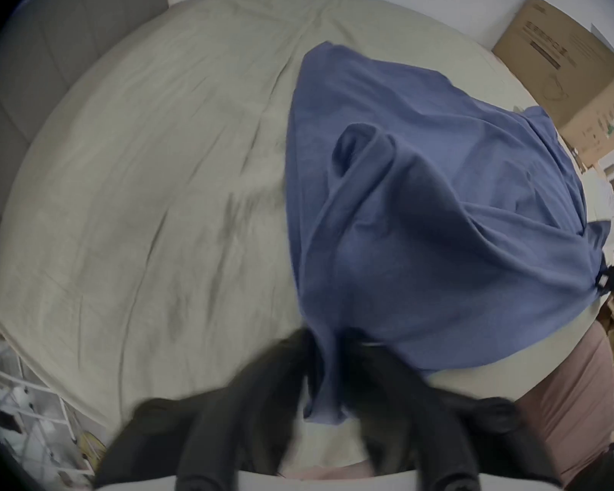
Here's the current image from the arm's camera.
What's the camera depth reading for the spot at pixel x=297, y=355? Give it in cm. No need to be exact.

8 cm

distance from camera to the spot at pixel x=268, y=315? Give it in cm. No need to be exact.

12 cm

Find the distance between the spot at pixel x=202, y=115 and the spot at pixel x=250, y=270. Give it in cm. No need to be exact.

14 cm

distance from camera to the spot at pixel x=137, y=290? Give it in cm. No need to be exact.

11 cm

